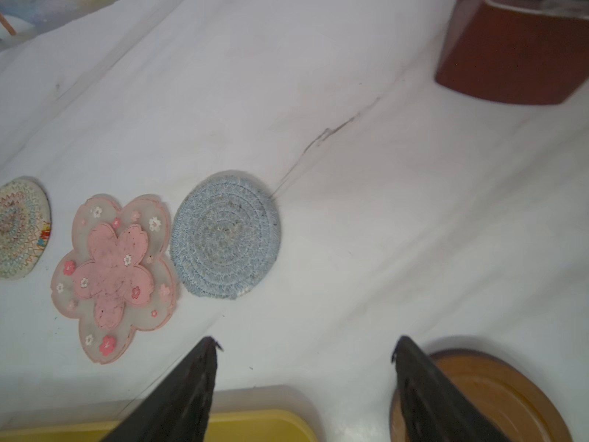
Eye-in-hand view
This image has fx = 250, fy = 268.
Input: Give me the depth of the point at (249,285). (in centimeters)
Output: 21.6 cm
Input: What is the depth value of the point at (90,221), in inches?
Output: 10.6 in
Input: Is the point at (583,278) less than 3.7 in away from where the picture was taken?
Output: nope
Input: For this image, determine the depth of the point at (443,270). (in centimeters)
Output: 18.4 cm
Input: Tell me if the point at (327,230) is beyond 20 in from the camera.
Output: nope
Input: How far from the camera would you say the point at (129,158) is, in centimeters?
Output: 26.7 cm
